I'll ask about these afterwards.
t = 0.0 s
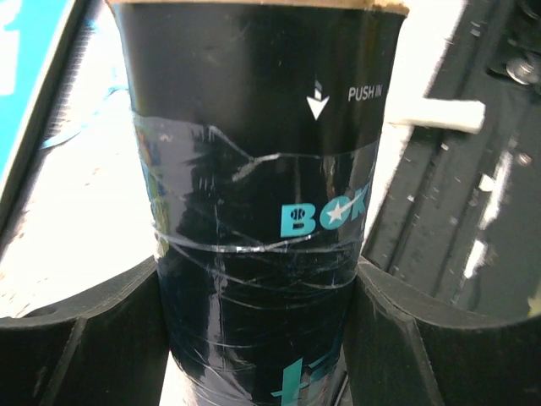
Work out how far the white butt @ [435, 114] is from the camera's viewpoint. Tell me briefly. Roughly 33.0 cm.
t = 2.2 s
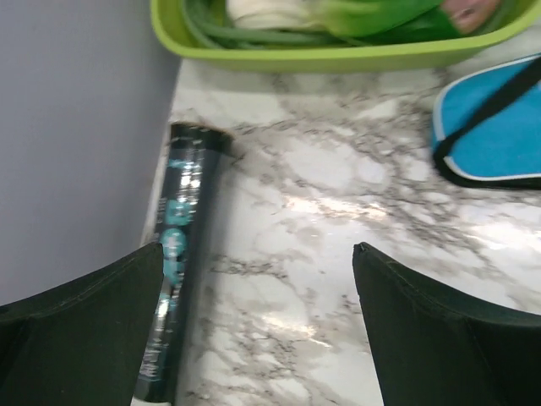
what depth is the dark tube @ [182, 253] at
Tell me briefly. Close to 32.1 cm.
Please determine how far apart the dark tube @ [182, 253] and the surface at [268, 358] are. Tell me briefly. Estimated: 14.8 cm.
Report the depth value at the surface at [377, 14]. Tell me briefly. The camera is 27.6 cm from the surface at [377, 14].
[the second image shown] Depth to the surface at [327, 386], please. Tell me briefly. Somewhere near 33.5 cm.
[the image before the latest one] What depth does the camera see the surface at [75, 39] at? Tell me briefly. Approximately 40.5 cm.
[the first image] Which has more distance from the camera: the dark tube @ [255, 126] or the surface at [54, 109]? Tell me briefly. Farther: the surface at [54, 109]
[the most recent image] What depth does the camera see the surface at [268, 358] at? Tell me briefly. Depth: 35.4 cm.
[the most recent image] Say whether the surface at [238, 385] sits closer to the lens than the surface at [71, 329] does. No
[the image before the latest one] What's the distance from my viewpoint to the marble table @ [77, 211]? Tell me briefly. Maybe 37.0 cm.
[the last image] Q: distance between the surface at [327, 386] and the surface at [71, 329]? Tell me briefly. Best guess: 31.6 cm.
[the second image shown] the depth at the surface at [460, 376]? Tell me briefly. The depth is 6.6 cm.
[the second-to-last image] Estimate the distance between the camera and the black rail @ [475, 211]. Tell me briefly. The black rail @ [475, 211] sits about 32.6 cm away.
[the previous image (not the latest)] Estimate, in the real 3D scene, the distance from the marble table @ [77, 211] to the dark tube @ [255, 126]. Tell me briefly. About 37.8 cm, straight-line.
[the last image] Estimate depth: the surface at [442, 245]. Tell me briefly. Estimated at 31.7 cm.
